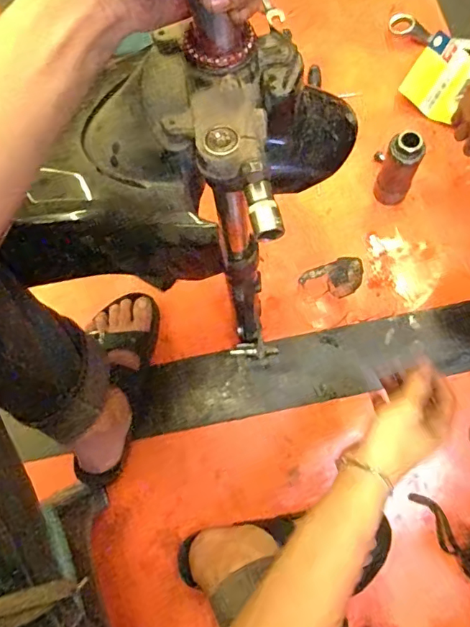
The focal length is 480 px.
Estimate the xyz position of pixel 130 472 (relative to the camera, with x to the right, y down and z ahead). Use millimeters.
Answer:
(-149, 224, 721)

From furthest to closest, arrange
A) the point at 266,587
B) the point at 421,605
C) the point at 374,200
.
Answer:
the point at 374,200 > the point at 421,605 > the point at 266,587

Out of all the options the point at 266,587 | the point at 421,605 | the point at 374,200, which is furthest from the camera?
the point at 374,200

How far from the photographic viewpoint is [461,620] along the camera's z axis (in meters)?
0.653

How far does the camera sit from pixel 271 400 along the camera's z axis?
0.728m

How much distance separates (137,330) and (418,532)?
49.2 centimetres

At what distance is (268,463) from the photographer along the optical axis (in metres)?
0.710

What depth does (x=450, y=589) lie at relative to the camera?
66.3 cm

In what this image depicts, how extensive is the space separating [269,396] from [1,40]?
1.883 feet

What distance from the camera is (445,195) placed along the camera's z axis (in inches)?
30.52

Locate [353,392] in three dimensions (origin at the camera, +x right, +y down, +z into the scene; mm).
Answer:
(176, 112, 708)

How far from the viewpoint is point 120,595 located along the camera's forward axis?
67.1cm

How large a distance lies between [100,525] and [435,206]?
704mm

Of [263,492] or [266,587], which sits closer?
[266,587]

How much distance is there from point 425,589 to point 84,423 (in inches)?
19.69

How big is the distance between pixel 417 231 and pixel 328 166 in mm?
412

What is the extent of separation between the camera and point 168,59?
0.363 meters

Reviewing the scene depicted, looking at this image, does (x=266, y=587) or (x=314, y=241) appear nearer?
(x=266, y=587)

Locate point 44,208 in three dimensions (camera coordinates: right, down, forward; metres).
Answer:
(-0.153, -0.086, 0.386)

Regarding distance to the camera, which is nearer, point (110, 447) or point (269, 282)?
point (110, 447)

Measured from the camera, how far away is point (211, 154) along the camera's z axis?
0.306 metres

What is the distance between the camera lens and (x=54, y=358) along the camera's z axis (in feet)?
1.765

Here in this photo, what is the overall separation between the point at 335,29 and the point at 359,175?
1.029 ft
